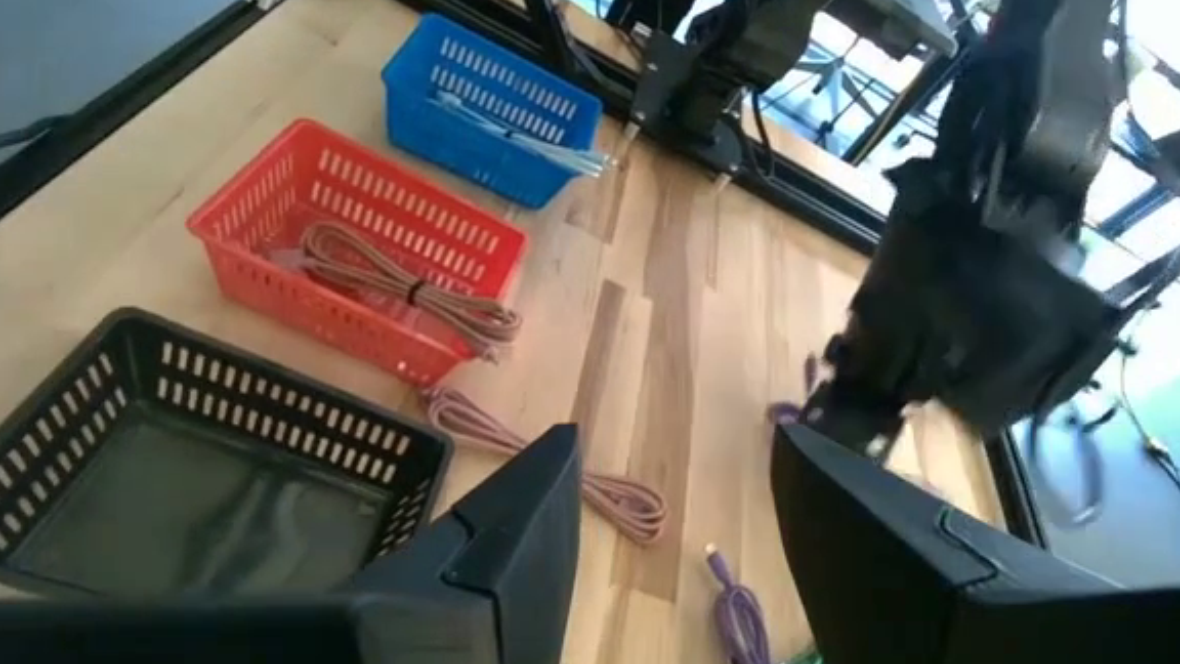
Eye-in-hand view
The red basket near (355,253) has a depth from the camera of sixteen inches.
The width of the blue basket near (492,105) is six inches.
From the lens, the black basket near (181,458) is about twelve inches away.
